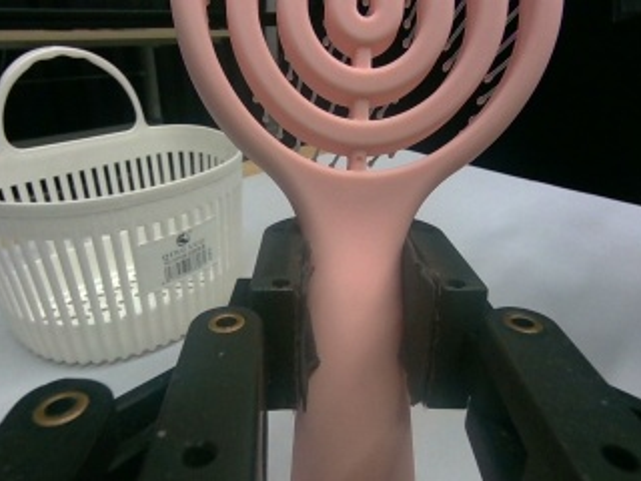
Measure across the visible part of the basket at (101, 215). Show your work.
Real span ≈ 16.2 cm
Edges: (20, 338), (153, 126)
Apparent span = sqrt((153 - 20)^2 + (338 - 126)^2) = 250 px
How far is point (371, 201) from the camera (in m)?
0.080
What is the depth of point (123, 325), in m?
0.232
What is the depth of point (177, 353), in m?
0.254
